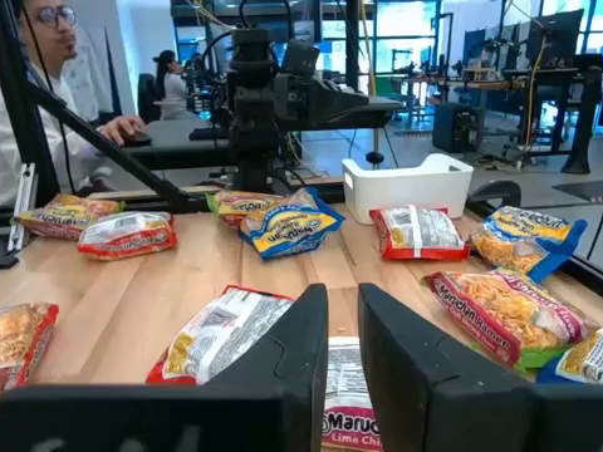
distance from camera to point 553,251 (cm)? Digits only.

46.0

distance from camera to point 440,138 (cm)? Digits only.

462.1

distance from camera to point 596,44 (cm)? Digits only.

525.4

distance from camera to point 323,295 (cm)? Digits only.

9.6

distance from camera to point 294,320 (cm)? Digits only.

8.1

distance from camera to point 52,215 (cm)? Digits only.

61.6

